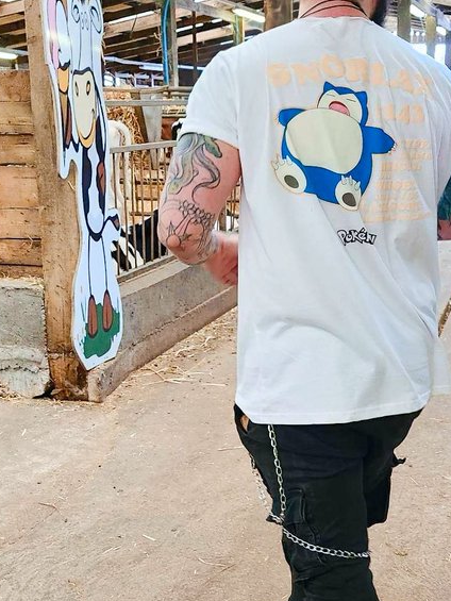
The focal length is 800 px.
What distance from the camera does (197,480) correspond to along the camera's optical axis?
3.55 m

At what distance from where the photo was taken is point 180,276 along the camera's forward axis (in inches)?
228

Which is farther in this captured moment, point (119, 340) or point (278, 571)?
point (119, 340)

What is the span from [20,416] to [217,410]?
3.39ft

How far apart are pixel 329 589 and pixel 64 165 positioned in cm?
316

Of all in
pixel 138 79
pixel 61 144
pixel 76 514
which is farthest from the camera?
pixel 138 79

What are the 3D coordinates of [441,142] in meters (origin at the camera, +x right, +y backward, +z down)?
(0.49, -1.78, -0.36)

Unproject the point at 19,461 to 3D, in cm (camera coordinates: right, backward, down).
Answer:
(-93, -386, 74)

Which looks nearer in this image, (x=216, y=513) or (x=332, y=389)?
(x=332, y=389)

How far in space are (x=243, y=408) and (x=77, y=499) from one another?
6.37 feet

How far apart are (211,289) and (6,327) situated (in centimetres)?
197

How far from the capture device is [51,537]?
3.14 metres

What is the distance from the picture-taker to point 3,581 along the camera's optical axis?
2.87 m

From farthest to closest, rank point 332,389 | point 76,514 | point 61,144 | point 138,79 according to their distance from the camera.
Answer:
point 138,79, point 61,144, point 76,514, point 332,389

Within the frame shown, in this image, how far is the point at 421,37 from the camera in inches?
1186

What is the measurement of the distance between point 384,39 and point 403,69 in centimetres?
8

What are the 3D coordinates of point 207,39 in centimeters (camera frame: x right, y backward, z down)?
(-51, -2573, -826)

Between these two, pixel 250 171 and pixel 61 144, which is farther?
pixel 61 144

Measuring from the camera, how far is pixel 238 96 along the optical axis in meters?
1.61

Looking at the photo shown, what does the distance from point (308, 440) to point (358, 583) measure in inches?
13.1

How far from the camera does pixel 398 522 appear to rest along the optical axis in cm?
311

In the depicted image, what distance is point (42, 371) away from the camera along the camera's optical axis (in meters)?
4.66

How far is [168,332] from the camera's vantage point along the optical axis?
219 inches
